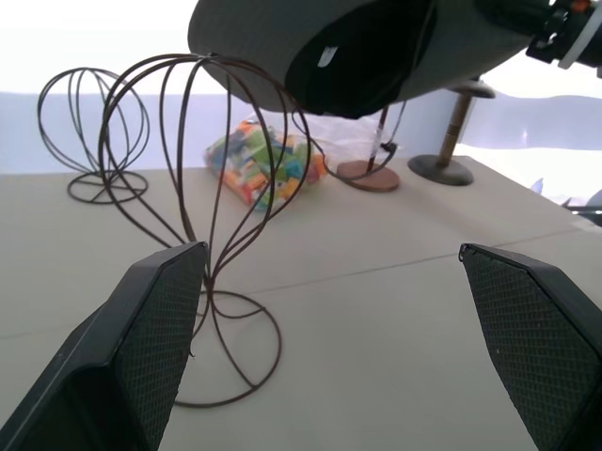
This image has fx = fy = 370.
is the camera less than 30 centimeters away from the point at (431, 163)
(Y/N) N
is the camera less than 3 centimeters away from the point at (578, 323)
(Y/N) N
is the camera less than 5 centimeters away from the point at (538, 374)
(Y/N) N
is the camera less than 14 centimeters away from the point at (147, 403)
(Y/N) Y
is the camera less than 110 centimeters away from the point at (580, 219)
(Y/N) Y
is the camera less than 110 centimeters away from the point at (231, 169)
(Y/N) Y
